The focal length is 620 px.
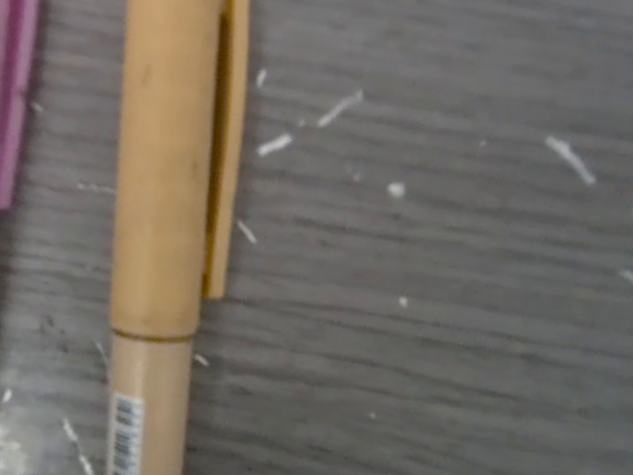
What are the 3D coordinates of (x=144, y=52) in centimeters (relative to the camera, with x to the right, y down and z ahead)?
(-2.3, -2.3, 8.0)

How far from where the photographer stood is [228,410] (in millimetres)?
96

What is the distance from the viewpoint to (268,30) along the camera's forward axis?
95 mm

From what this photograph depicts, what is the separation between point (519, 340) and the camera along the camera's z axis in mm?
105

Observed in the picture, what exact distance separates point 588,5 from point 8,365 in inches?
3.94

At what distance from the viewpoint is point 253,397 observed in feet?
0.317

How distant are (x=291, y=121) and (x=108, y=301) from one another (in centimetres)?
3.8

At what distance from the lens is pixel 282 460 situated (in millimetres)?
98

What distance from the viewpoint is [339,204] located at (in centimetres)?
9.8

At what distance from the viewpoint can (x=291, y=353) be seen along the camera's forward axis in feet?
0.320

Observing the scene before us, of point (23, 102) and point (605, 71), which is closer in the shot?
point (23, 102)

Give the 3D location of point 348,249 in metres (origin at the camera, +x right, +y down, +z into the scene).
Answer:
(0.004, 0.002, 0.099)

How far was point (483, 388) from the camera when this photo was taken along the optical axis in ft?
0.342

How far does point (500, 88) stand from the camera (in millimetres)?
103

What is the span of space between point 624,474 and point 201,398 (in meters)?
0.065

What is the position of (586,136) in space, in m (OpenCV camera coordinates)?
(0.037, -0.014, 0.106)

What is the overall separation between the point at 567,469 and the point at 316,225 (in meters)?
0.052

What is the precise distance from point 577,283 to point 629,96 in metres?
0.027

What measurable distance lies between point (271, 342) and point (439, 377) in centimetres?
2.6
